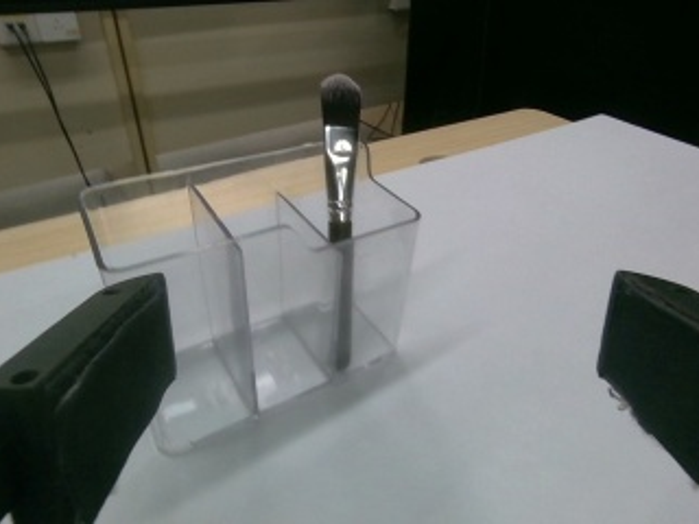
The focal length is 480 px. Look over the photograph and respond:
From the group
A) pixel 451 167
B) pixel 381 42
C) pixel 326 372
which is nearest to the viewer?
pixel 326 372

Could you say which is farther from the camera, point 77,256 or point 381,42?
point 381,42

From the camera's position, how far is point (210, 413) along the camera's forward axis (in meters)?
0.201

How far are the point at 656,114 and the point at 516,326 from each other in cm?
96.7

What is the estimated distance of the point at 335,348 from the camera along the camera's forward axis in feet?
0.733

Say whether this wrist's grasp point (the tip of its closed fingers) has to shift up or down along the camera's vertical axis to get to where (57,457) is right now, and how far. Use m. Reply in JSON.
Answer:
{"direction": "down", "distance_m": 0.017}

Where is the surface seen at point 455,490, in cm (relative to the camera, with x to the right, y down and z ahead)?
(4.4, 9.5, 19.7)

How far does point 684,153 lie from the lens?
1.637ft

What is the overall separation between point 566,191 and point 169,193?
353mm

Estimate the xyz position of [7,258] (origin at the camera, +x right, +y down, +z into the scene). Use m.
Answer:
(-0.248, -0.002, 0.335)

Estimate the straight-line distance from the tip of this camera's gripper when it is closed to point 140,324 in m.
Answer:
0.055

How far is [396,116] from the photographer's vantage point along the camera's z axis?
6.642 ft

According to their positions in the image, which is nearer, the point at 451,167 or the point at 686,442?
the point at 686,442

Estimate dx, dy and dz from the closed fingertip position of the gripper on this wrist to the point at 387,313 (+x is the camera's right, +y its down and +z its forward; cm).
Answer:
(1.1, 1.7, 11.7)

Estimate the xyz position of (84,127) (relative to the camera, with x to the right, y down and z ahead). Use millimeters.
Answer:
(-710, -359, 1245)

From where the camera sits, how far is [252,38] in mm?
1410

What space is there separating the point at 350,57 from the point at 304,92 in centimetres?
21.3

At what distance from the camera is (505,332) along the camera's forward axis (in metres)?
0.274

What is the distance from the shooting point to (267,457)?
20.4cm

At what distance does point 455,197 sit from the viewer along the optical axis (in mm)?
400

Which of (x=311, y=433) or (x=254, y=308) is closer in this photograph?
(x=254, y=308)

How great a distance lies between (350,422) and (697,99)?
104.7 centimetres

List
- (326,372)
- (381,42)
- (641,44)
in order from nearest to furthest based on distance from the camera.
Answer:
(326,372), (641,44), (381,42)

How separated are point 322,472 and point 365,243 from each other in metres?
0.098

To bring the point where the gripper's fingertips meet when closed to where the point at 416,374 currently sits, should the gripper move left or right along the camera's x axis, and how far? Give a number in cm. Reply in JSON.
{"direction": "right", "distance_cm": 2.7}

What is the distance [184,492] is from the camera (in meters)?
0.189

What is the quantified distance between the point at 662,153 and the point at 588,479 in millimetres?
422
